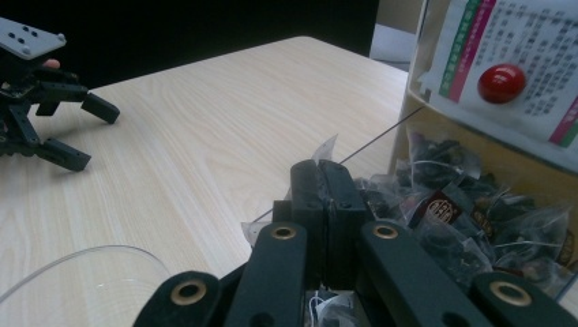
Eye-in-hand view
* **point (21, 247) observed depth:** 23.4 centimeters
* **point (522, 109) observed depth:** 13.3 centimeters
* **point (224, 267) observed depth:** 21.6 centimeters
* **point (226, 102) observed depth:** 40.6 centimeters
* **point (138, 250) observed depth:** 22.9 centimeters
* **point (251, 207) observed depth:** 26.0 centimeters
